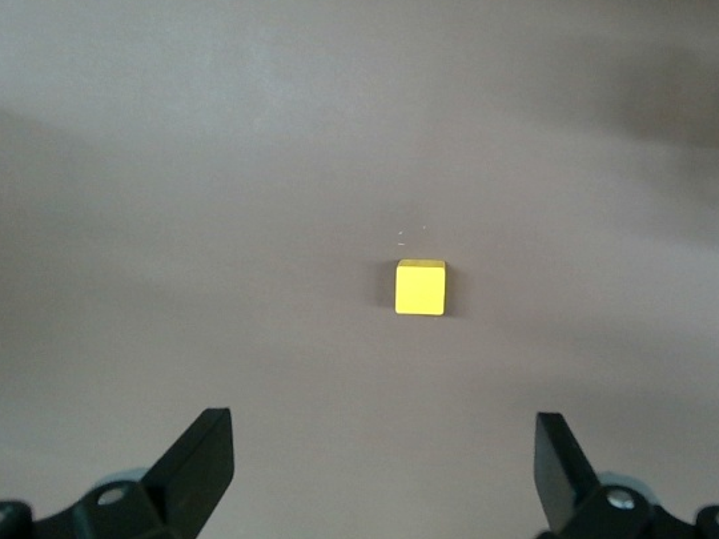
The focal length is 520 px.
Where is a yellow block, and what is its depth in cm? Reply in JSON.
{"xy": [421, 278], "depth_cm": 52.6}
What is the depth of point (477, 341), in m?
0.58
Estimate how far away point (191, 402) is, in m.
0.61
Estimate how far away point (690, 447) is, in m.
0.58
